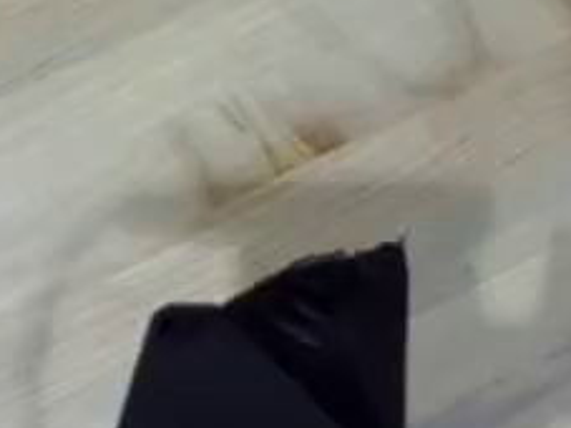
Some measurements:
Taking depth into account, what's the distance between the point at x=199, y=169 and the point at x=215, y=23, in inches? 3 inches
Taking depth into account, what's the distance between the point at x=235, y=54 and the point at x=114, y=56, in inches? 2 inches
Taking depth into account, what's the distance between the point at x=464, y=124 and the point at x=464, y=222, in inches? 2 inches
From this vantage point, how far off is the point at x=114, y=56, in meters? 0.46 meters
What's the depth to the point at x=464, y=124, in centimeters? 45 centimeters
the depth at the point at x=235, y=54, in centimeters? 46 centimeters
